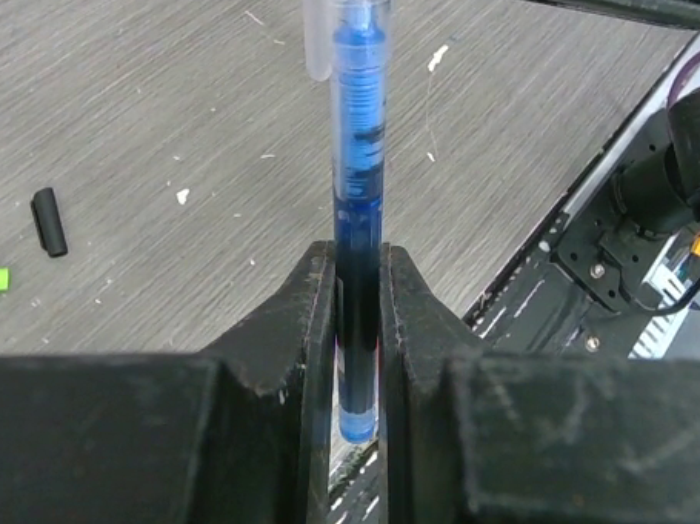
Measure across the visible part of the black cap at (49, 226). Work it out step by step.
True size ~ 4.3 cm
Edge pixels: (40, 189), (57, 257)
Size in the image = sqrt((57 - 40)**2 + (257 - 189)**2) = 70 px
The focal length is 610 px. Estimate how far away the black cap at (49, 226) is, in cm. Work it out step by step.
Distance = focal length * true size / size in the image = 610 * 4.3 / 70 = 37.5 cm
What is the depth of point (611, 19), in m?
0.576
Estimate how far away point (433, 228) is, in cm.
44.0
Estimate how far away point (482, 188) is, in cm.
46.5
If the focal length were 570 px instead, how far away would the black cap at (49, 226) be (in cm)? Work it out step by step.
Distance = focal length * true size / size in the image = 570 * 4.3 / 70 = 35.0 cm
